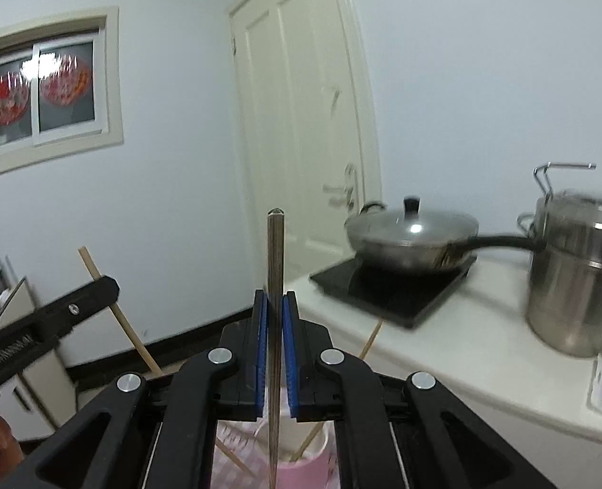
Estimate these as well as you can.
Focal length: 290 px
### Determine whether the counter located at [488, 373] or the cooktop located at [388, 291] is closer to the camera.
the counter

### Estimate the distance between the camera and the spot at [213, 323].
It's 1.79 m away.

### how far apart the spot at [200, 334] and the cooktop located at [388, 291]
I'd say 1.49 m.

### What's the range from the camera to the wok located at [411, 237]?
Roughly 0.54 m.

